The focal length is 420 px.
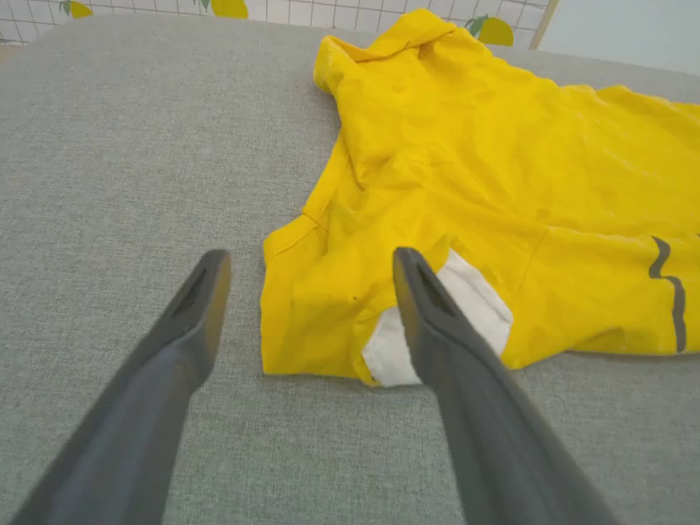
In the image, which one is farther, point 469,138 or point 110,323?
point 469,138

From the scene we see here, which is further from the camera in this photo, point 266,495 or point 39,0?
point 39,0

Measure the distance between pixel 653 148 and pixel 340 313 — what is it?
11.14 inches

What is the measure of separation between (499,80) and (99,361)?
33.8 cm

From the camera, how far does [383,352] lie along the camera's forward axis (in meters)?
0.167

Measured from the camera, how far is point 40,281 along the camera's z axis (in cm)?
18.1

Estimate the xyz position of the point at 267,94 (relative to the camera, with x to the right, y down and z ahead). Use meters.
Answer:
(-0.061, -0.126, 0.295)

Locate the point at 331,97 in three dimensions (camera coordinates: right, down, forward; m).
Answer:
(-0.014, -0.124, 0.303)

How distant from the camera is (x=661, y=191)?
0.911 feet

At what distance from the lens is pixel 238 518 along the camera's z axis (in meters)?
0.153

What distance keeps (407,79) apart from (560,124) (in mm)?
114

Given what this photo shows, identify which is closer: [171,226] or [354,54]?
[171,226]

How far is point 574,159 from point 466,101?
0.080 metres

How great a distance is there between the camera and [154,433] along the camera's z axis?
64 mm

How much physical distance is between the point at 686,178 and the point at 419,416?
256 mm

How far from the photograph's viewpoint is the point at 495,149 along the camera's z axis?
10.95 inches

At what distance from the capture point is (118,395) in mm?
65

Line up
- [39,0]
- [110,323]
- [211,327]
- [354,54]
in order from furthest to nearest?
[39,0], [354,54], [110,323], [211,327]

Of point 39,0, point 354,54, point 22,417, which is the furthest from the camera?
point 39,0

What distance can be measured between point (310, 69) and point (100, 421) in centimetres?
32.9

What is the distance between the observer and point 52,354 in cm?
16.5

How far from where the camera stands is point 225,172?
9.36 inches

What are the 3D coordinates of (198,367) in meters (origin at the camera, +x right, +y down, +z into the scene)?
(-0.031, 0.022, 0.083)
